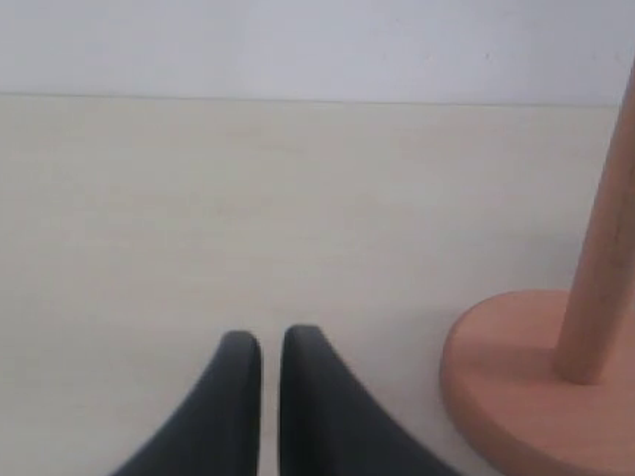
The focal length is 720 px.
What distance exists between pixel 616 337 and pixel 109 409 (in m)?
0.23

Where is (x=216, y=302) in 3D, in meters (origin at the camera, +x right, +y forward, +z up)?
(-0.059, 0.420, -0.038)

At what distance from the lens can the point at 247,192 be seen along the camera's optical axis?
20.95 inches

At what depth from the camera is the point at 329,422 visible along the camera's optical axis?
8.5 centimetres

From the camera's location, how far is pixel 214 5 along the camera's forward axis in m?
0.62

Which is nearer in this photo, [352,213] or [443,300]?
[443,300]

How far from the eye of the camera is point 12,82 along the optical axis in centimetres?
67.2

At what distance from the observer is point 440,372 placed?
1.184ft

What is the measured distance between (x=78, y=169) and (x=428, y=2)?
1.074ft

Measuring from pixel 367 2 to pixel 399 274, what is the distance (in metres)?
0.29

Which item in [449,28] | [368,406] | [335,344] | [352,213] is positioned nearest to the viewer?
[368,406]

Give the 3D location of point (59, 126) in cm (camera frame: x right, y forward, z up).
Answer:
(-22.7, 62.2, 9.8)

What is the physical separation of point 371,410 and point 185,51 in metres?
0.60

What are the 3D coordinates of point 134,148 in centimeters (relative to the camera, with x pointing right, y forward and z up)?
(-15.2, 58.9, 7.4)

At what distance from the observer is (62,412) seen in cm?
34.7

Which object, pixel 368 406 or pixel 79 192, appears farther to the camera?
pixel 79 192

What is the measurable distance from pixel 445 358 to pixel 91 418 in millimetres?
173

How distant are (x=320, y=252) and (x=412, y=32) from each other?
0.27 meters

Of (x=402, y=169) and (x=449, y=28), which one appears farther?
(x=449, y=28)

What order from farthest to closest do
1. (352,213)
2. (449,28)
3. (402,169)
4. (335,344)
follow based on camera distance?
(449,28) → (402,169) → (352,213) → (335,344)

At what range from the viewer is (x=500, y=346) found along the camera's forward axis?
0.36 meters

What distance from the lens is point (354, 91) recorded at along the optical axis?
0.67 meters

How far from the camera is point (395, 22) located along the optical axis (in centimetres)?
63.6
